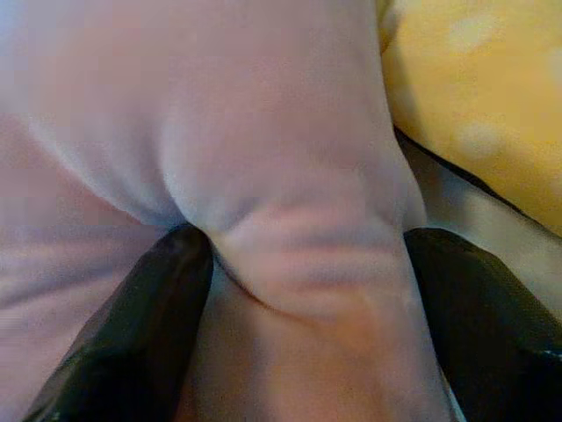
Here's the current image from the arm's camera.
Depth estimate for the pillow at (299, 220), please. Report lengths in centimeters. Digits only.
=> 7.9
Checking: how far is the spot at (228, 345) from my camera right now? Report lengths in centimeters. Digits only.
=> 8.4
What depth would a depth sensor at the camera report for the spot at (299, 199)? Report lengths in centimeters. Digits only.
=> 7.9
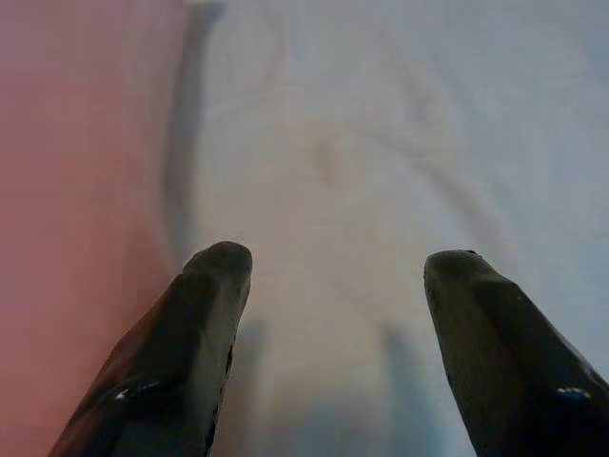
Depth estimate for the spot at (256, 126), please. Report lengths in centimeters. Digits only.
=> 23.7
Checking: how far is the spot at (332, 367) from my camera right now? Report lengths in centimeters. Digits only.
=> 15.5
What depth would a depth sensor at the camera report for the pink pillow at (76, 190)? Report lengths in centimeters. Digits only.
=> 19.5
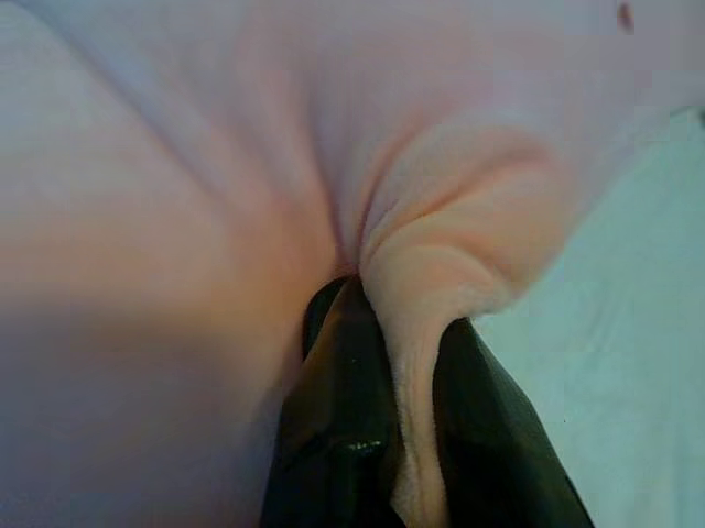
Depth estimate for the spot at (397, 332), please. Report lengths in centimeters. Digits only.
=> 6.6
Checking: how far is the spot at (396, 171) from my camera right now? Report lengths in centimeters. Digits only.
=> 9.0
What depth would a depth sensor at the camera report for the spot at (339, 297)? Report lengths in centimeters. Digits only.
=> 7.3
